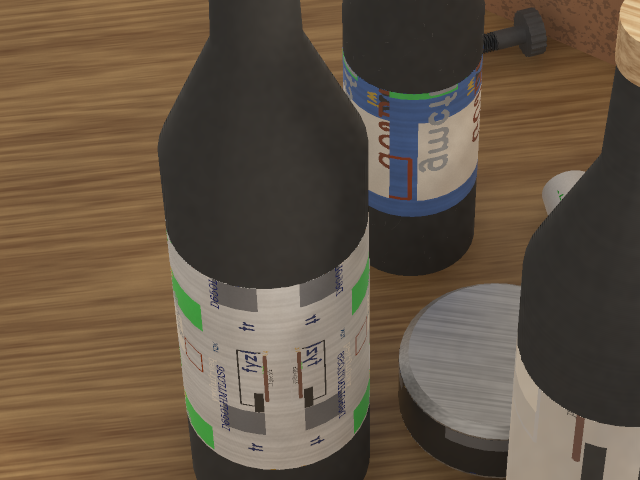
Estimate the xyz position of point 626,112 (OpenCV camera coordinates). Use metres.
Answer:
(0.094, -0.039, 0.632)

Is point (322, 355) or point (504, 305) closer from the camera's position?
point (322, 355)

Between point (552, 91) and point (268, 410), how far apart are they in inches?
11.85

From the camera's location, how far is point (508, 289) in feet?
2.940

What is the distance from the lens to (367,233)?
2.530 ft

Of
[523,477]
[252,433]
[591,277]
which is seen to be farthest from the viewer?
[252,433]

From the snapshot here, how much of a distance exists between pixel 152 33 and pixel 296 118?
37.1 cm

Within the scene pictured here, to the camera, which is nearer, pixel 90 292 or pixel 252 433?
pixel 252 433

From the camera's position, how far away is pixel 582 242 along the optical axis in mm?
669

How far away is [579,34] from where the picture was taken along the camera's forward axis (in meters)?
1.041

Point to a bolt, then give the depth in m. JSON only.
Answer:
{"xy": [520, 34], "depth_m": 1.035}

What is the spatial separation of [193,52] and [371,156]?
18.7cm

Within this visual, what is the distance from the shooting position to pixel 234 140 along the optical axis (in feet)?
2.326

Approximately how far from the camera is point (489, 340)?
877mm

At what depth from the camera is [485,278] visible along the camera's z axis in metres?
0.947

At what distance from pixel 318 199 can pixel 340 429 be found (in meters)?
0.136

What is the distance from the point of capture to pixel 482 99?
1.027 m

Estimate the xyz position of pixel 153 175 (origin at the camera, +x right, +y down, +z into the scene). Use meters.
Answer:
(-0.080, -0.031, 0.996)
